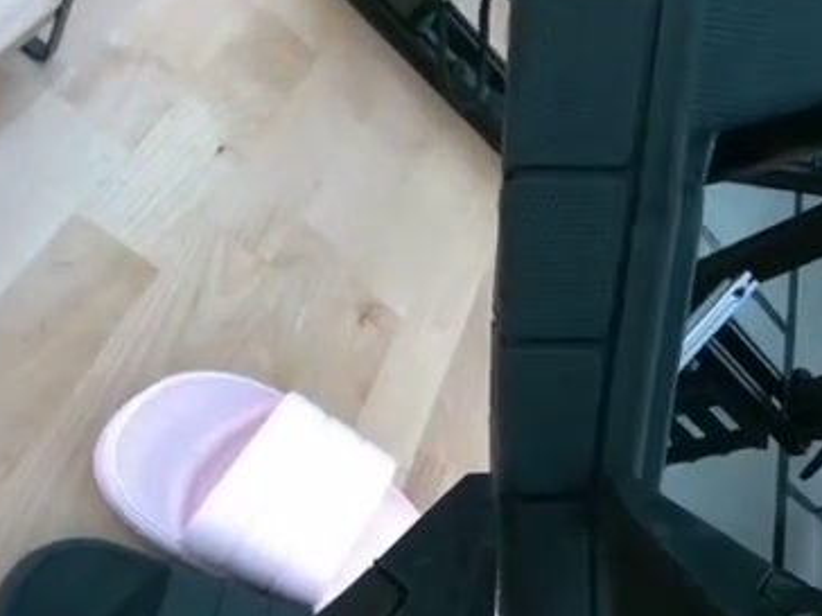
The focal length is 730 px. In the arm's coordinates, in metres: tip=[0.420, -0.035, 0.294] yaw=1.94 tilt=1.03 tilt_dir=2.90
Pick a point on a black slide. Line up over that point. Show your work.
Black slide: pixel (91, 601)
Where the gripper would land: (558, 513)
Offset right in the image ~ 0.013 m (measured parallel to the ground, though from here the point appears left of the landing spot)
Offset up in the image ~ 0.015 m (measured parallel to the ground, though from here the point appears below the landing spot)
Image right, in the arm's axes = (cos(yaw), sin(yaw)) = (cos(1.94), sin(1.94)) = (-0.361, 0.933)
Image up, in the arm's axes = (-sin(yaw), cos(yaw)) = (-0.933, -0.361)
Move = offset right * image right + offset up * image up = 0.013 * (-0.361, 0.933) + 0.015 * (-0.933, -0.361) = (-0.019, 0.007) m
Target = tip + move = (0.420, -0.035) + (-0.019, 0.007) = (0.401, -0.028) m
Length of the move = sqrt((-0.019)**2 + 0.007**2) = 0.02025 m
Lined up before moving (within 0.02 m)? 0.02025 >= 0.02, so no
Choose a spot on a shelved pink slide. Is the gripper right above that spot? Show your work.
Shelved pink slide: pixel (242, 479)
Where the gripper would land: (558, 513)
Offset right in the image ~ 0.060 m (measured parallel to the ground, though from here the point appears left of the landing spot)
Offset up in the image ~ 0.073 m
Image right, in the arm's axes = (cos(yaw), sin(yaw)) = (cos(1.94), sin(1.94)) = (-0.361, 0.933)
Image up, in the arm's axes = (-sin(yaw), cos(yaw)) = (-0.933, -0.361)
Move = offset right * image right + offset up * image up = 0.060 * (-0.361, 0.933) + 0.073 * (-0.933, -0.361) = (-0.090, 0.030) m
Target = tip + move = (0.420, -0.035) + (-0.090, 0.030) = (0.330, -0.005) m
Length of the move = sqrt((-0.090)**2 + 0.030**2) = 0.095 m
Lined up (within 0.02 m)? 0.095 >= 0.02, so no
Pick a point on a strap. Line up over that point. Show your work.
Strap: pixel (272, 529)
Where the gripper would land: (558, 513)
Offset right in the image ~ 0.076 m (measured parallel to the ground, though from here the point appears left of the landing spot)
Offset up in the image ~ 0.051 m (measured parallel to the ground, though from here the point appears below the landing spot)
Image right, in the arm's axes = (cos(yaw), sin(yaw)) = (cos(1.94), sin(1.94)) = (-0.361, 0.933)
Image up, in the arm's axes = (-sin(yaw), cos(yaw)) = (-0.933, -0.361)
Move = offset right * image right + offset up * image up = 0.076 * (-0.361, 0.933) + 0.051 * (-0.933, -0.361) = (-0.075, 0.052) m
Target = tip + move = (0.420, -0.035) + (-0.075, 0.052) = (0.345, 0.017) m
Length of the move = sqrt((-0.075)**2 + 0.052**2) = 0.091 m
Lined up before moving (within 0.02 m)? 0.091 >= 0.02, so no
